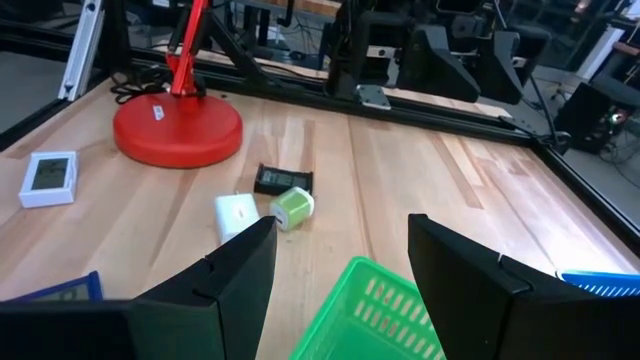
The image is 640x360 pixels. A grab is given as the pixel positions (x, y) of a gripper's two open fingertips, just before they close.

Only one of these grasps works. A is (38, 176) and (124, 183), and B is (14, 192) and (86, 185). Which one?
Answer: B

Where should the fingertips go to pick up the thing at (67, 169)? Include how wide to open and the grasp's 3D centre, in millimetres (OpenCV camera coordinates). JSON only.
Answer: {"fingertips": [[13, 184], [90, 177]], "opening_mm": 58, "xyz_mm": [-248, 4, 302]}

